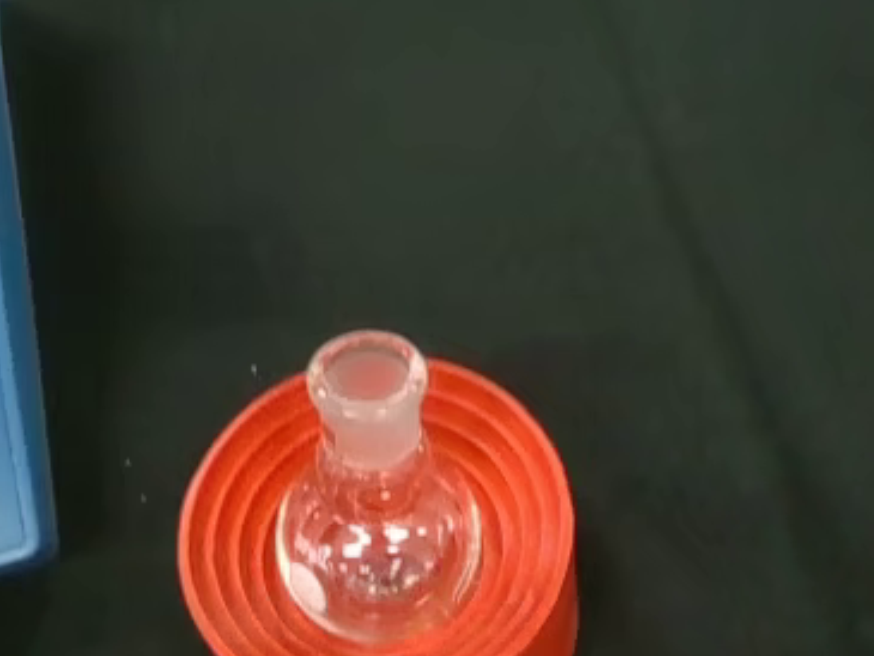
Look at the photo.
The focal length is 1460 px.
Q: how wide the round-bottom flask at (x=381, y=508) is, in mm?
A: I'd put it at 42 mm.
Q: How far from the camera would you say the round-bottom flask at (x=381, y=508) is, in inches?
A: Its depth is about 13.3 in.
